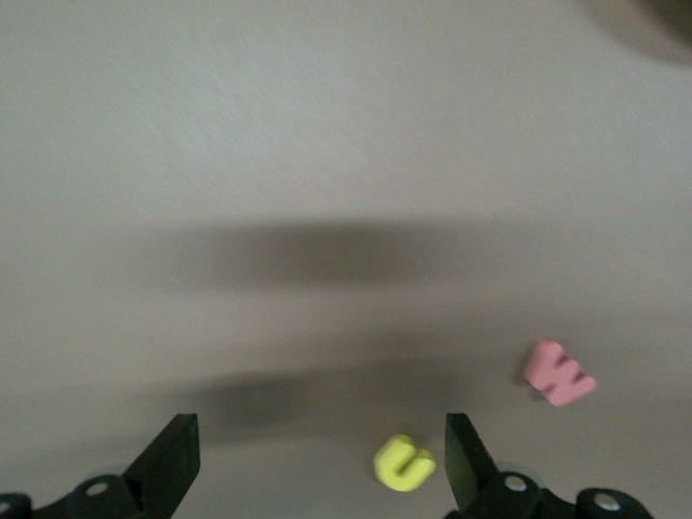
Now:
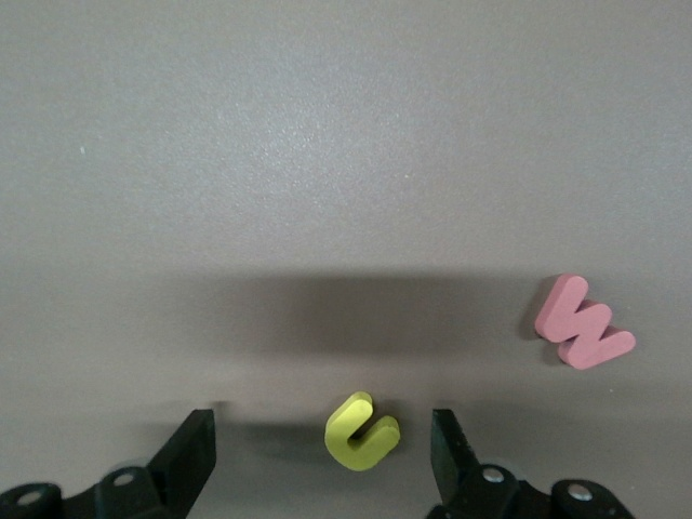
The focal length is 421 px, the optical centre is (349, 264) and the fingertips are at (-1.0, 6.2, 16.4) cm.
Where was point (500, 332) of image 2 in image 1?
[498, 379]
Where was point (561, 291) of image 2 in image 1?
[543, 354]
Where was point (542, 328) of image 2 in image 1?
[530, 380]
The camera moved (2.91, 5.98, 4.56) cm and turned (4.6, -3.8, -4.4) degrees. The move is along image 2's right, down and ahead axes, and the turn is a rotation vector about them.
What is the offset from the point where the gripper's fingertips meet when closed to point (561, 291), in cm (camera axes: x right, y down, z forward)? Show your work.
Match in image 1: (543, 354)
Lens distortion: small
Without the rotation = (543, 354) rotated by (-4.6, 3.8, 4.4) degrees = (574, 410)
Shift in y = 410 − 291 = 119 px
Pixels from centre = 410 − 264 = 146 px
Depth = (focal length × move down − pixels from centre × move ahead) ÷ shift = (421 × 5.98 − 146 × 4.56) ÷ 119 = (2517.58 − 665.76) ÷ 119 = 1851.82 ÷ 119 = 15.6 cm
Right of the camera = (x − centre x) × depth ÷ focal length = (561 − 349) × 15.6 ÷ 421 = 7.9 cm
Down from the camera = (y − centre y) × depth ÷ focal length = (291 − 264) × 15.6 ÷ 421 = 1.0 cm
Offset = (right, down, depth) − fingertips = (7.9, 1.0, 15.6) − (-1.0, 6.2, 16.4) = (8.9, -5.2, -0.8) cm
Between the fingers? no
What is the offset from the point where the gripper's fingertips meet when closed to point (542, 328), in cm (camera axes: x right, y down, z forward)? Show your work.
Match in image 1: (530, 380)
Lens distortion: small
Without the rotation = (530, 380) rotated by (-4.6, 3.8, 4.4) degrees = (558, 437)
Shift in y = 437 − 328 = 109 px
Pixels from centre = 437 − 264 = 173 px
Depth = (focal length × move down − pixels from centre × move ahead) ÷ shift = (421 × 5.98 − 173 × 4.56) ÷ 109 = (2517.58 − 788.88) ÷ 109 = 1728.7 ÷ 109 = 15.9 cm
Right of the camera = (x − centre x) × depth ÷ focal length = (542 − 349) × 15.9 ÷ 421 = 7.3 cm
Down from the camera = (y − centre y) × depth ÷ focal length = (328 − 264) × 15.9 ÷ 421 = 2.4 cm
Offset = (right, down, depth) − fingertips = (7.3, 2.4, 15.9) − (-1.0, 6.2, 16.4) = (8.3, -3.8, -0.5) cm
Between the fingers? no
